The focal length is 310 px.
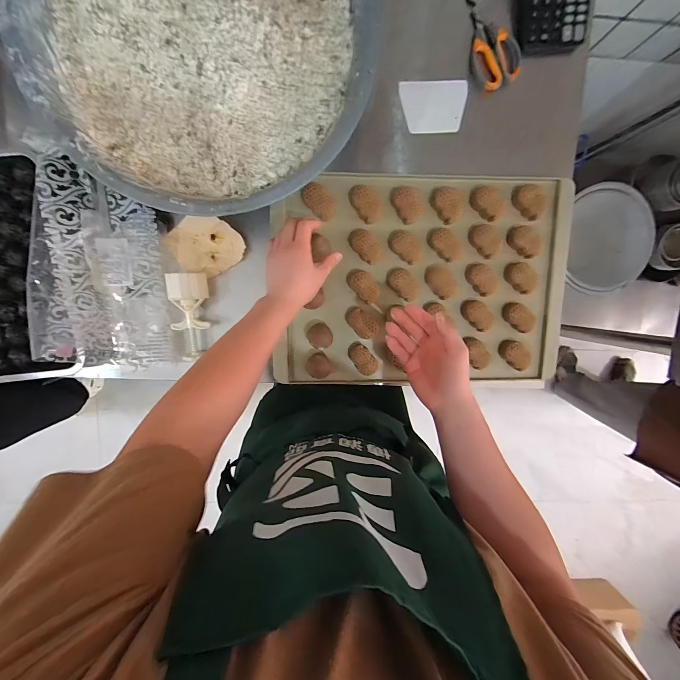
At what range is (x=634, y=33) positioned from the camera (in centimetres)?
71.9

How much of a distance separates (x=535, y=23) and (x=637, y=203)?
2.920ft

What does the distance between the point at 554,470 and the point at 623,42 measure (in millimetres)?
1770

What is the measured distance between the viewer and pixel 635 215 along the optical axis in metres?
1.104

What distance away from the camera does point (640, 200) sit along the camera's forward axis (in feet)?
3.539

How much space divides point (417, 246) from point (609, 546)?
2097 millimetres

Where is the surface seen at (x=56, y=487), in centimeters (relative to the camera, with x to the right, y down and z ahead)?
(-23.5, 12.2, 25.2)

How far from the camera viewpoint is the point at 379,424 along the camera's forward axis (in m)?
0.526

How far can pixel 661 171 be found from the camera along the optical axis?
1.027m

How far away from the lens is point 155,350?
1.876ft

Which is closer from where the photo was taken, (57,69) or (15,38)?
(15,38)

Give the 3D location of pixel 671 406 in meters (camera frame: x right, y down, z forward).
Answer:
(0.977, 0.195, 0.899)

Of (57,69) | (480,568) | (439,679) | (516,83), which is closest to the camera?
(439,679)

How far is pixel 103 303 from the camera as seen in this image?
0.554m

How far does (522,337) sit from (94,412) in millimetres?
1844

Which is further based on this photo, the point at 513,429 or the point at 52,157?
the point at 513,429

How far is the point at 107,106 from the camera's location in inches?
19.07

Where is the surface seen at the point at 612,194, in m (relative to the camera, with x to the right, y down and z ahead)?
(1.008, -0.538, 1.129)

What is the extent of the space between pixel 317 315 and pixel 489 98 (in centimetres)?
52.5

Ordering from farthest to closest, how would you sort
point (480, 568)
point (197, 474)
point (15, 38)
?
point (15, 38) → point (197, 474) → point (480, 568)

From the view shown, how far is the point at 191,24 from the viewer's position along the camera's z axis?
1.462ft

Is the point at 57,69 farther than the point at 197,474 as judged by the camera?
Yes

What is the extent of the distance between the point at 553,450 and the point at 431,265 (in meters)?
1.608
